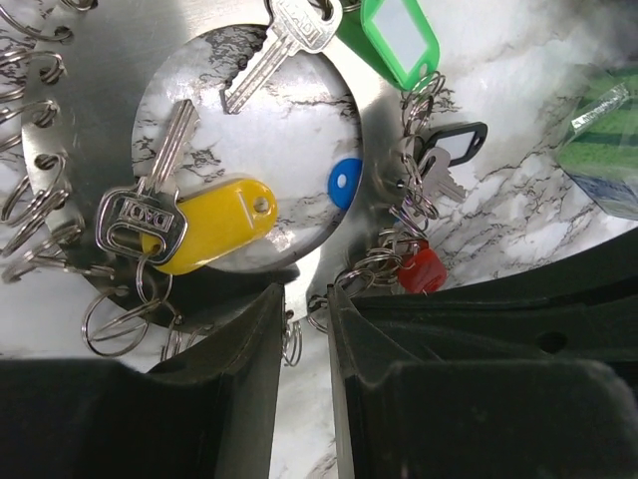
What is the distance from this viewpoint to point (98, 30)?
108mm

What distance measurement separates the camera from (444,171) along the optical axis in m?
0.186

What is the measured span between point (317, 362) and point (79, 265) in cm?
11.4

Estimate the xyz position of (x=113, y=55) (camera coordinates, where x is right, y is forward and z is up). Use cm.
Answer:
(-6.0, 11.1, 5.4)

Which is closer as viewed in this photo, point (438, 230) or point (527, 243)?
point (438, 230)

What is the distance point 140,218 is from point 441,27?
15.0 cm

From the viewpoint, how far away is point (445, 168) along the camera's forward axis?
0.610 ft

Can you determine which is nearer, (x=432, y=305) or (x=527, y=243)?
(x=432, y=305)

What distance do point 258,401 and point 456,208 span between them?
0.160m

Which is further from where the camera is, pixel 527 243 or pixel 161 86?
pixel 527 243

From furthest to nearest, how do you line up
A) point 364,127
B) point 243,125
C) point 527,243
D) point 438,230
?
point 527,243 → point 438,230 → point 364,127 → point 243,125

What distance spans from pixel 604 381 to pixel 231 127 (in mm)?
128

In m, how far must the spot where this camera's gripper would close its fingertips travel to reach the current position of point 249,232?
0.032

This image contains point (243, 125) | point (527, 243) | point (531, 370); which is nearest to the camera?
point (531, 370)

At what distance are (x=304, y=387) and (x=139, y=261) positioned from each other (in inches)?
4.15

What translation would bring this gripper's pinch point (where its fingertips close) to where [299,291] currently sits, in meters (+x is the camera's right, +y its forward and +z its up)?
(-0.003, 0.018, -0.002)

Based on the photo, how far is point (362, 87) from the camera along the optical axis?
0.503 ft

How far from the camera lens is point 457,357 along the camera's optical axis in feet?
0.486

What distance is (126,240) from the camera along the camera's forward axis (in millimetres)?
121

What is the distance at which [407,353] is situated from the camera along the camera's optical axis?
84 millimetres

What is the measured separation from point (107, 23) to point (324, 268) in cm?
11.3

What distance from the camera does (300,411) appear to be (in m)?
0.194

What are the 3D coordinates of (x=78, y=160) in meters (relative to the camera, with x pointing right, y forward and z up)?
(-0.072, 0.114, 0.025)

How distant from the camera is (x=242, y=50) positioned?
130mm

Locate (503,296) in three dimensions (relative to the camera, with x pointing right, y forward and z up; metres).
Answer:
(0.069, 0.148, -0.020)

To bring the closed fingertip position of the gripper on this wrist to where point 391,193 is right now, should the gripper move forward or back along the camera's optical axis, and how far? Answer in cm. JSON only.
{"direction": "forward", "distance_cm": 2.4}

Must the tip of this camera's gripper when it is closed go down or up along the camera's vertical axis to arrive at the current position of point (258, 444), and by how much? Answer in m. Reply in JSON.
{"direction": "down", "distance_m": 0.030}
